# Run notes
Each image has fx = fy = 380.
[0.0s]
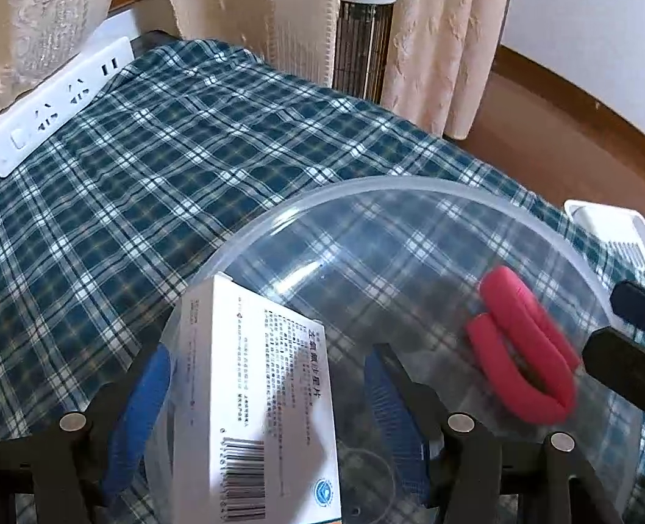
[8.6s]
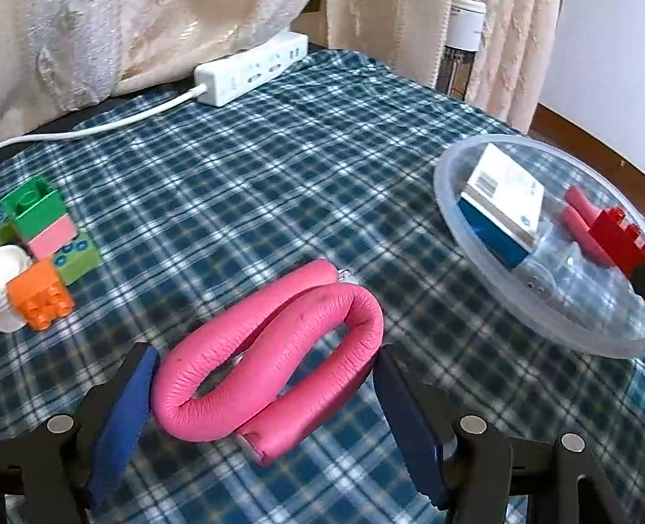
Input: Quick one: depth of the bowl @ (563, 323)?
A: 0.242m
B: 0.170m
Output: B
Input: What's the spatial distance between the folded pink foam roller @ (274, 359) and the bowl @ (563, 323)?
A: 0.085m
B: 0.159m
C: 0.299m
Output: B
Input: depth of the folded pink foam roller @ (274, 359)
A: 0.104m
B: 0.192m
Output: A
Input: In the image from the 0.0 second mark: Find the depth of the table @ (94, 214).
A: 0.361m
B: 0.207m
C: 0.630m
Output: B
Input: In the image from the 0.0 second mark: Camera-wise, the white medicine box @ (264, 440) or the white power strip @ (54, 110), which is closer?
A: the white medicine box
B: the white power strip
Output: A
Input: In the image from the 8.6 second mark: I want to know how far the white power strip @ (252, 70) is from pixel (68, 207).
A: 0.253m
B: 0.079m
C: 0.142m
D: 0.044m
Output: A
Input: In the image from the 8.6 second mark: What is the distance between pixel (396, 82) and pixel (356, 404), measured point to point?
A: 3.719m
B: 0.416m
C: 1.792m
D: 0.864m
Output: B
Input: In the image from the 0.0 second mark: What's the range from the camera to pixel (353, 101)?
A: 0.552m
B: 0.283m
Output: B
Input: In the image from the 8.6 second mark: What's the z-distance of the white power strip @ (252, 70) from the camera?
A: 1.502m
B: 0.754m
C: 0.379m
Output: C
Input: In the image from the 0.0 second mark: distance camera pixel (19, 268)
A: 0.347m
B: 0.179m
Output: B
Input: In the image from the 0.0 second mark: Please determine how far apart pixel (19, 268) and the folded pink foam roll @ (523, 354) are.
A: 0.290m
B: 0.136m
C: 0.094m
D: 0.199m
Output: A
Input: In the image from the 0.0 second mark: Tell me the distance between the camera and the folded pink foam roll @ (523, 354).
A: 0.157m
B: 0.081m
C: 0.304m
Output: A
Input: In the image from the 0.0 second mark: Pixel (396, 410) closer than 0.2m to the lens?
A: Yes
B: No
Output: A
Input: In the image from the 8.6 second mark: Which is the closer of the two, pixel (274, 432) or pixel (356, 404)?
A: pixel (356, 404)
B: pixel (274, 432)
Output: B
